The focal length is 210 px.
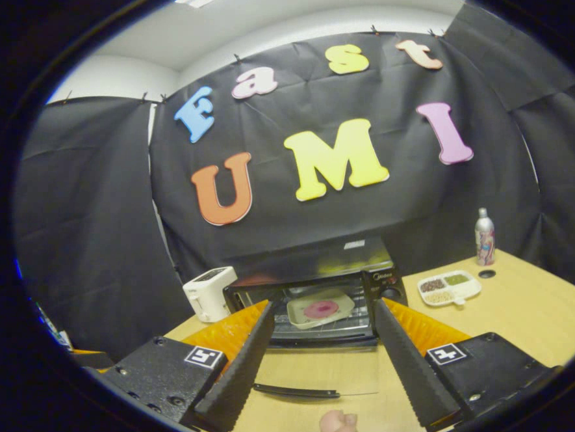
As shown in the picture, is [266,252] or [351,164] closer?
[351,164]

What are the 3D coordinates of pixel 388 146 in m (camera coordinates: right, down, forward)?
(0.371, -0.302, 0.679)

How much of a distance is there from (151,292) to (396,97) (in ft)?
4.715

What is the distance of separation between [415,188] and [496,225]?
16.90 inches

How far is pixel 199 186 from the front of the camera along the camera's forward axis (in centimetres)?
88.9

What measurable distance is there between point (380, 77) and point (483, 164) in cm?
60.9

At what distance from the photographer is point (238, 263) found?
0.883 metres

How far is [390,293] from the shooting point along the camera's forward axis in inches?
11.46

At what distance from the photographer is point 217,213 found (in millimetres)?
883

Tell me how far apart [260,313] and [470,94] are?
1.153 metres

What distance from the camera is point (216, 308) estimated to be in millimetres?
565

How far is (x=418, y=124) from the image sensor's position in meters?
0.624

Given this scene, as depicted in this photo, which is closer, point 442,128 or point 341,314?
point 341,314

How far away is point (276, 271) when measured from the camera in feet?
1.559

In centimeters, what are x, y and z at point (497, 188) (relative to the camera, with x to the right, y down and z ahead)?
(84.5, -14.4, 51.8)

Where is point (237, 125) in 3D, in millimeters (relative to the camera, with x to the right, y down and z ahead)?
(-243, -465, 854)

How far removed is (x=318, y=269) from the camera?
409 mm

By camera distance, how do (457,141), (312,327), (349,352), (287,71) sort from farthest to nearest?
1. (287,71)
2. (457,141)
3. (312,327)
4. (349,352)

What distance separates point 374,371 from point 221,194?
87.0cm

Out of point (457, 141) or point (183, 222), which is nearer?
point (457, 141)

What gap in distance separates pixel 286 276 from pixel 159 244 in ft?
2.487

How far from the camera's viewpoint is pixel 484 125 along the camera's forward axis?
0.505 m

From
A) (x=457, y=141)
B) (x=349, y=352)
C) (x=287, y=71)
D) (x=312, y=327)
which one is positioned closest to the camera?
(x=349, y=352)
